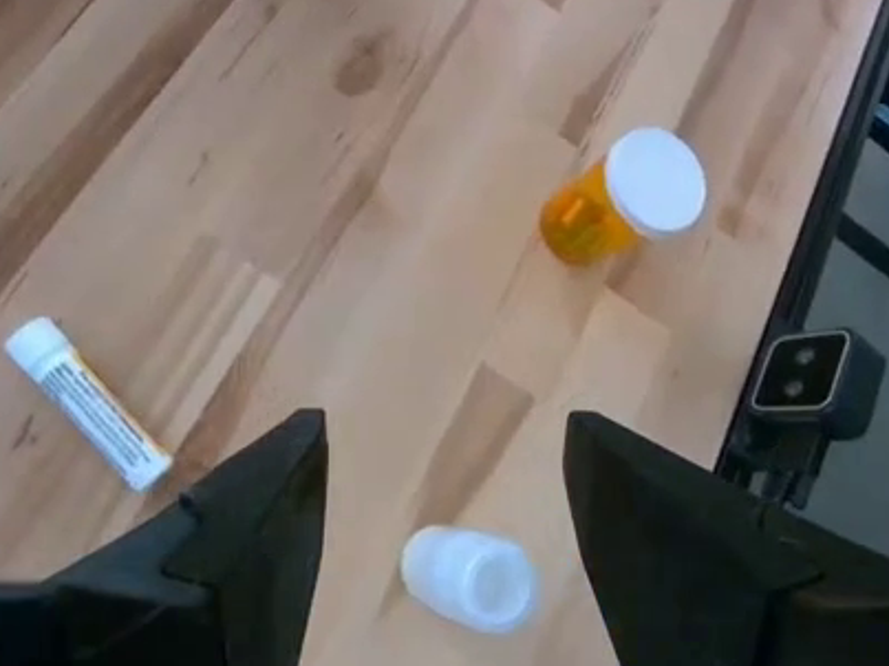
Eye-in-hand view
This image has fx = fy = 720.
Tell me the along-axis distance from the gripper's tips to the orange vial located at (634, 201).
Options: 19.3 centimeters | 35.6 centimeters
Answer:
19.3 centimeters
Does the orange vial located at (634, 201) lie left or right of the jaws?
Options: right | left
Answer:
right
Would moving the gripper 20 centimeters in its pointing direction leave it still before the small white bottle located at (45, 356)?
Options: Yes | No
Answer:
No
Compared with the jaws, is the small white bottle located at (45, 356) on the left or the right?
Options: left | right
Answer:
left
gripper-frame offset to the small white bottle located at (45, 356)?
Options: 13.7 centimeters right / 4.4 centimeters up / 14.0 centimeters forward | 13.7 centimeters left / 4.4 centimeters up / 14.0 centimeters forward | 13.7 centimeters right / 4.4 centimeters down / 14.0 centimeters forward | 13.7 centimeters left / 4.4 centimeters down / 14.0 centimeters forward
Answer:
13.7 centimeters left / 4.4 centimeters down / 14.0 centimeters forward
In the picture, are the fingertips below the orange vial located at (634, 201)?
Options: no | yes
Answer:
yes
